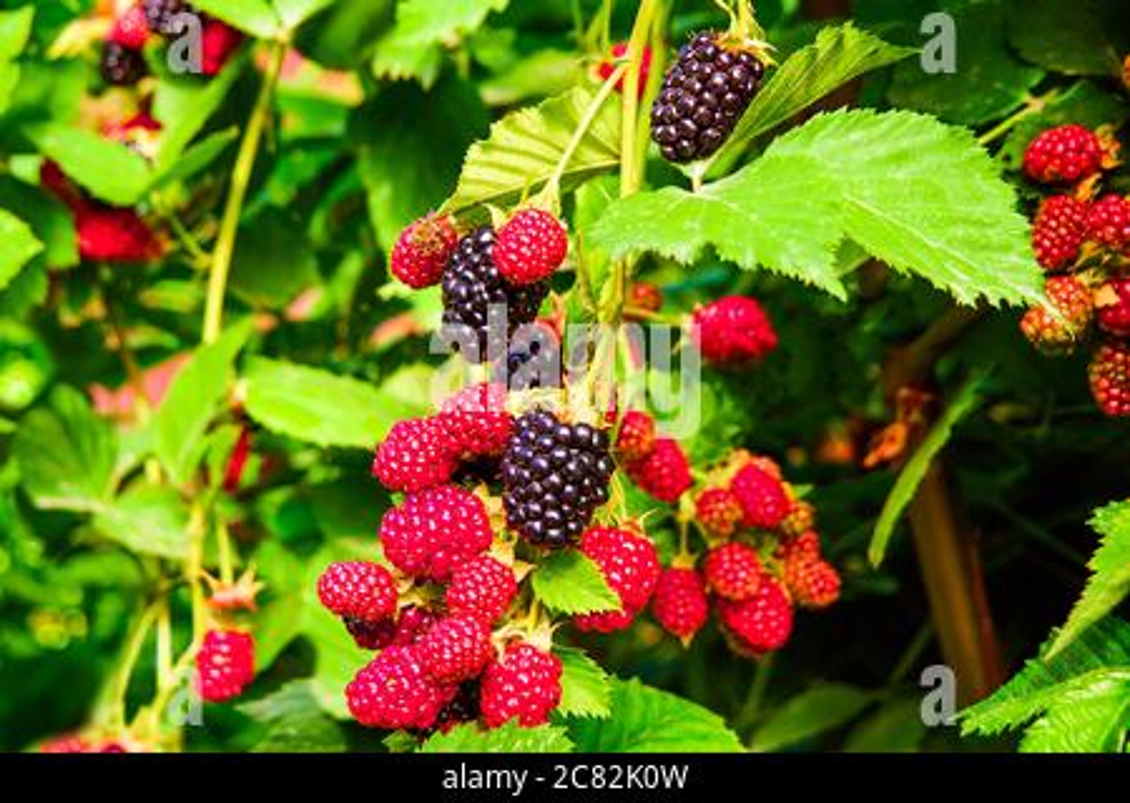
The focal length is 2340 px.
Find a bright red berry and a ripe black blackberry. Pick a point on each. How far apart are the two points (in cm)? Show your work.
Bright red berry: pixel (435, 533), depth ≈ 42.3 cm
Ripe black blackberry: pixel (553, 478), depth ≈ 41.4 cm
Offset in the image plane ≈ 2.4 cm
Depth offset = 42.3 - 41.4 = 0.9 cm
Total distance = √(offset in the image plane² + depth offset²) = √(2.4² + 0.9²) = 2.6 cm
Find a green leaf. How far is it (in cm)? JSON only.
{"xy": [925, 202], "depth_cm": 42.7}
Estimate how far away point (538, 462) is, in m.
0.416
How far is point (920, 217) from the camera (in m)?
0.424
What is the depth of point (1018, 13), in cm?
53.2
